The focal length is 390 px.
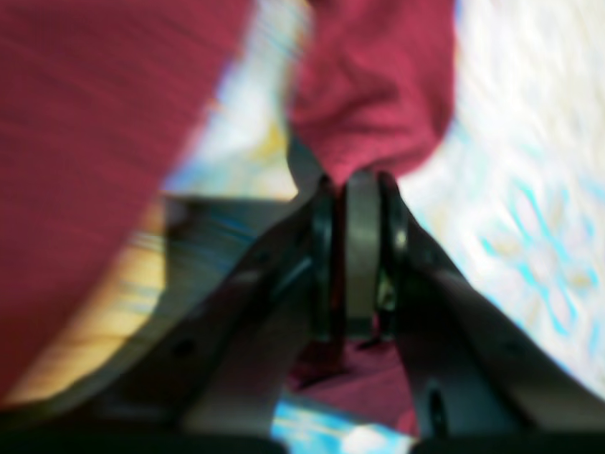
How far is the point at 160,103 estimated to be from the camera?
0.131m

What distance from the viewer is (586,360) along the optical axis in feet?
0.559

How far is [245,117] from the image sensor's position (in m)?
0.136

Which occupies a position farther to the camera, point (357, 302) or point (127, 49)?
point (127, 49)

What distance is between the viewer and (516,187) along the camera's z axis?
0.157 metres

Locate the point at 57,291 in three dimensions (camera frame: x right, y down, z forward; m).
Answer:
(-0.075, 0.020, 0.132)

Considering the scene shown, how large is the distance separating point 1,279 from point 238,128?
8.4 cm

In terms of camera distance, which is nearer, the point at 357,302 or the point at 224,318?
the point at 224,318

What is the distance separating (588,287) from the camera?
0.167 metres

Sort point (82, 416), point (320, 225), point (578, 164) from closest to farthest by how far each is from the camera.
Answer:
point (82, 416) → point (320, 225) → point (578, 164)

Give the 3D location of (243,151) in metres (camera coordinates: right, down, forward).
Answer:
(-0.020, -0.026, 0.137)

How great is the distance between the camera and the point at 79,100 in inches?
5.03

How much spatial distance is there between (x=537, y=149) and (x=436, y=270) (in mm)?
115

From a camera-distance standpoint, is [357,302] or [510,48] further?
[510,48]

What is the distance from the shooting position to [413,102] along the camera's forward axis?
0.423ft

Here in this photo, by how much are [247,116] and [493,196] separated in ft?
0.342

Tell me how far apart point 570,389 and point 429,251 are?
0.128 ft

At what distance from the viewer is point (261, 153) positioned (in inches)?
5.41

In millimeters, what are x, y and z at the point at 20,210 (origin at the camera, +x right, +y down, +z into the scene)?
(-83, -5, 128)

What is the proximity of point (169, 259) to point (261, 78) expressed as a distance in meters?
0.069

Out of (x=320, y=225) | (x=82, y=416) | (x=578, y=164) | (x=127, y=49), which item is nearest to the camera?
(x=82, y=416)

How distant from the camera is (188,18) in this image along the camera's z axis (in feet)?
0.424

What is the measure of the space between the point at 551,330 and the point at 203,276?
0.502 feet
